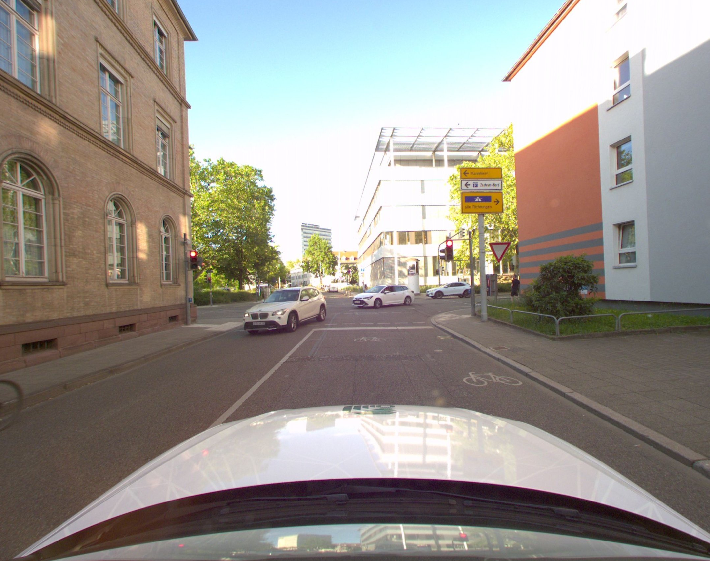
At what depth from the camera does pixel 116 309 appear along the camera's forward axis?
32.8ft

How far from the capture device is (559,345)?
6735 mm

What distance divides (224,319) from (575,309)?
1590 centimetres

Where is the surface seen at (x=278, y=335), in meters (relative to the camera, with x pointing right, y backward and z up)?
(-2.45, -10.46, -1.76)

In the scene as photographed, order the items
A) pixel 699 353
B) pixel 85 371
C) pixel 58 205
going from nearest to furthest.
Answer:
1. pixel 699 353
2. pixel 85 371
3. pixel 58 205

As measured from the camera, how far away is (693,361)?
499 cm

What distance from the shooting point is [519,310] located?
443 inches

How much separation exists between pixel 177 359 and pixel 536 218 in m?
15.9

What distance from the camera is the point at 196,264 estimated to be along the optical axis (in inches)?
557

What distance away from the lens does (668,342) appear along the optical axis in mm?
6241

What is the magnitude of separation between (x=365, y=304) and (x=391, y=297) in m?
1.92

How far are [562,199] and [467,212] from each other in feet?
18.6

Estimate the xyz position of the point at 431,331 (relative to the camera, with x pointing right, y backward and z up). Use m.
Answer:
(2.53, -10.40, -1.64)

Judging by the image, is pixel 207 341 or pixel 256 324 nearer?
pixel 207 341

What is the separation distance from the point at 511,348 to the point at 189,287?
13.6 metres

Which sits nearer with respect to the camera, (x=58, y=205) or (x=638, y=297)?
(x=58, y=205)

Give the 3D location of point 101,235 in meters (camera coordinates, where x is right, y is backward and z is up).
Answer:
(-7.30, -9.55, 1.28)

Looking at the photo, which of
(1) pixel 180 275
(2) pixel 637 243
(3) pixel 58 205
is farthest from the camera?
(1) pixel 180 275

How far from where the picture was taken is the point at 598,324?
772 centimetres

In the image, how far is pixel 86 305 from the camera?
28.9 ft

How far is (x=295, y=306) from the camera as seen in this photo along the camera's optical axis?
1159 cm

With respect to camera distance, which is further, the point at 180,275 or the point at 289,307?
the point at 180,275

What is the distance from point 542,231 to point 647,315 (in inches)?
293
